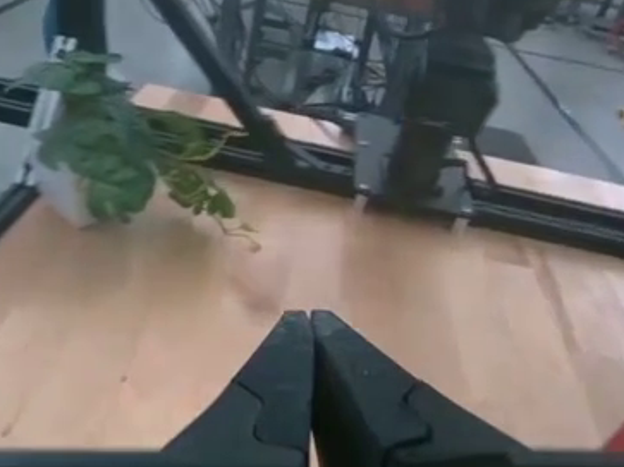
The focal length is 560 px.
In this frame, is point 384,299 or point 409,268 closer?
point 384,299

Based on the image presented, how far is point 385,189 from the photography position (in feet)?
1.928

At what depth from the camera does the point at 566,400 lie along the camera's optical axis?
42.5 centimetres

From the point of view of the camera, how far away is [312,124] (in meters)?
0.739

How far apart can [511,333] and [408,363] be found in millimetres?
109

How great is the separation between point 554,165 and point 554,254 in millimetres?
2664

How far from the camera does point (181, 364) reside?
36.8cm

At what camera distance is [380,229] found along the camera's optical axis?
1.848 feet

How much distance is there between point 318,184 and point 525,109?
343.8 centimetres

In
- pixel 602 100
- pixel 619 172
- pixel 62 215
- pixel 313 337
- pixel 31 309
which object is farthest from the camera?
pixel 602 100

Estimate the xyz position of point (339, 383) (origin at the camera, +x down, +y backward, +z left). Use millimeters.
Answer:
(21, -79, -4)

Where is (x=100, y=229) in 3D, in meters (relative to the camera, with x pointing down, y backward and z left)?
(-0.004, -0.468, 0.183)

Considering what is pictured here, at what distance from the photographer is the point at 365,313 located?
1.494 ft

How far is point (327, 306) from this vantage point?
17.83 inches

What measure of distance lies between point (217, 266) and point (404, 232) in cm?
20.4

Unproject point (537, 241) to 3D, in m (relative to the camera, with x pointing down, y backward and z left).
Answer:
(0.009, -0.610, -0.233)

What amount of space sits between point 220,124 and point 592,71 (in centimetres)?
473.4

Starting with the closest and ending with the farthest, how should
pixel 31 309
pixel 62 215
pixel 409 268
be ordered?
pixel 31 309, pixel 62 215, pixel 409 268

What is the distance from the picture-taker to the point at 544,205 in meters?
0.648

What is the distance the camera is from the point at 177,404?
1.122 ft

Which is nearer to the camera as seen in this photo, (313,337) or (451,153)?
(313,337)

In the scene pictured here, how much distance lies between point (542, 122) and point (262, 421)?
148.98 inches

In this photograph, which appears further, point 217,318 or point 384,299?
point 384,299
